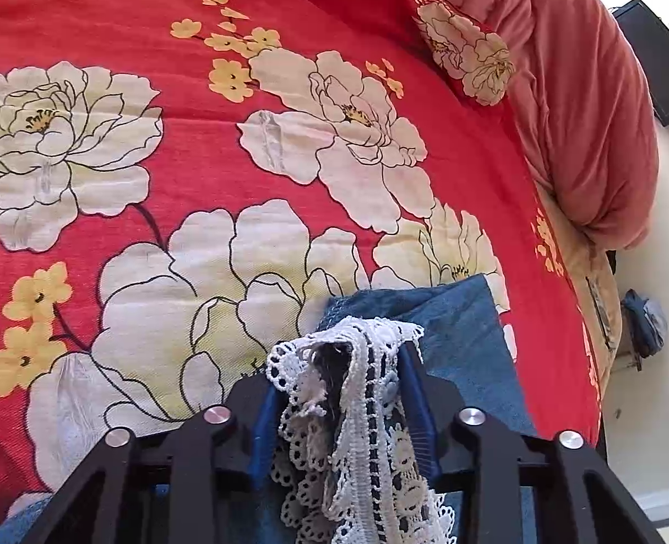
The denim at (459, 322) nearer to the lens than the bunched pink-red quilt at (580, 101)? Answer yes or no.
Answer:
Yes.
